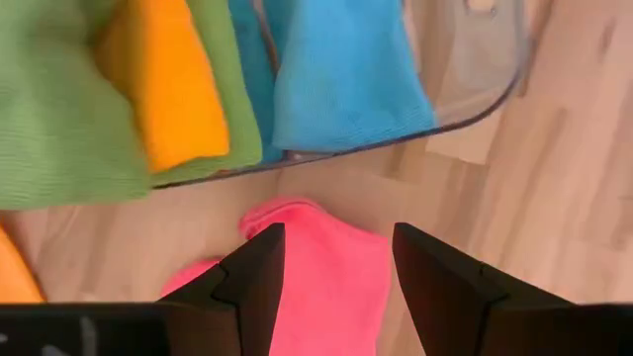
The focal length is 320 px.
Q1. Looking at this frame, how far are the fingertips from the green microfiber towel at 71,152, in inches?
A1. 4.3

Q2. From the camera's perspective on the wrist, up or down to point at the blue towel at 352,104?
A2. up

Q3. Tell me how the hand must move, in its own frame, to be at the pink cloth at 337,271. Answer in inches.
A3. 0.2 right, 2.6 down, 2.7 forward

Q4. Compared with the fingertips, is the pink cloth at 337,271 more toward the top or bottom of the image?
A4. bottom

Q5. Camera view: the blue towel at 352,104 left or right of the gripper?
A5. right

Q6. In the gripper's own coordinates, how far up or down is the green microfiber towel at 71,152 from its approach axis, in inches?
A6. 0.9 up

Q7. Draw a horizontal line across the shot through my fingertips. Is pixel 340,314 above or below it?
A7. below

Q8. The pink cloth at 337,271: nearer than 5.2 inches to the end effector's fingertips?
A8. yes

